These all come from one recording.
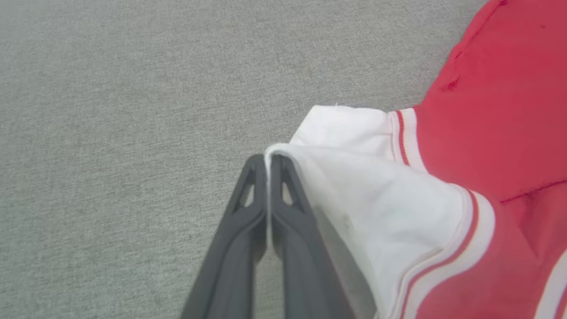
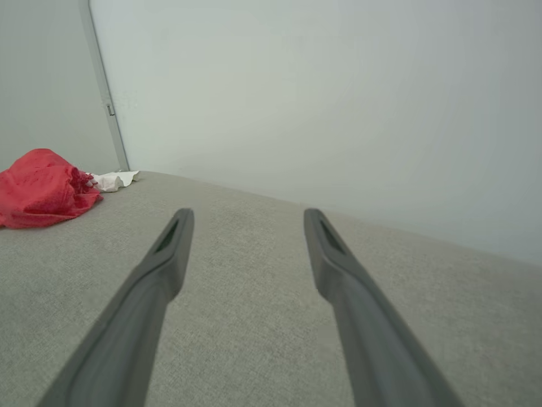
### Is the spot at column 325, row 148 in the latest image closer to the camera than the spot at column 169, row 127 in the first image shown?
no

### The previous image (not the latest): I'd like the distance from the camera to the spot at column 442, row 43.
25.4 centimetres

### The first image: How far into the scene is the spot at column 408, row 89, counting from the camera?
22.8 centimetres

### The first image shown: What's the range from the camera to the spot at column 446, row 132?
19.8 centimetres

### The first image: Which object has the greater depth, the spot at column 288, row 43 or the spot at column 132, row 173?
the spot at column 288, row 43

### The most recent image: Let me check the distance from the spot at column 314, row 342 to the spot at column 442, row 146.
41.8 centimetres

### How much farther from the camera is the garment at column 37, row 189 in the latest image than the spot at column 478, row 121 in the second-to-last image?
16.3 centimetres

